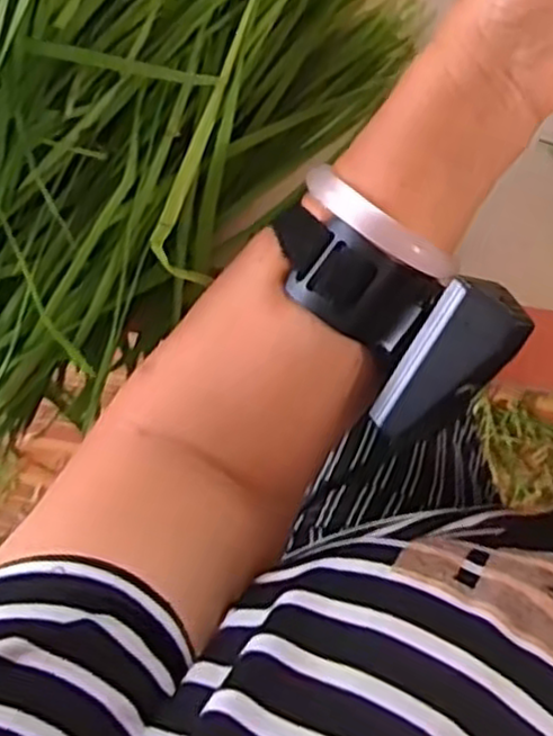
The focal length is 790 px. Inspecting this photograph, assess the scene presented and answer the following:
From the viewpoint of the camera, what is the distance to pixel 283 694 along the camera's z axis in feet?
0.767

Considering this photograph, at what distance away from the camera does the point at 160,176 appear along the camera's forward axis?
0.344 m

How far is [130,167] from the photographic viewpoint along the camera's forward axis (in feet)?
1.102

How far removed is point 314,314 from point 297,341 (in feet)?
0.040

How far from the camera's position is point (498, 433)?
3.381ft

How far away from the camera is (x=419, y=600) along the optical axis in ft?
0.861

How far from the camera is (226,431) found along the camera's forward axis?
1.027 feet

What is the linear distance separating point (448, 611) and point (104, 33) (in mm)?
251

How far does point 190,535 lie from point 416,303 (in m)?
0.117

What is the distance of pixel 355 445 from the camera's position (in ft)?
1.814

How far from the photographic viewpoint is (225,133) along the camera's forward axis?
0.340 m

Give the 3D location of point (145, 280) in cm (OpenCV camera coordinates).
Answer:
(-5.6, -4.2, 36.4)

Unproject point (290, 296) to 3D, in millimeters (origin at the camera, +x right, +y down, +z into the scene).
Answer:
(7, -30, 312)

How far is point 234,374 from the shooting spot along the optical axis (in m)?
0.312

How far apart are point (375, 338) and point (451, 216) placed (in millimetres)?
58

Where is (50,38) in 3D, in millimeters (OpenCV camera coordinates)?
(-86, -128, 301)
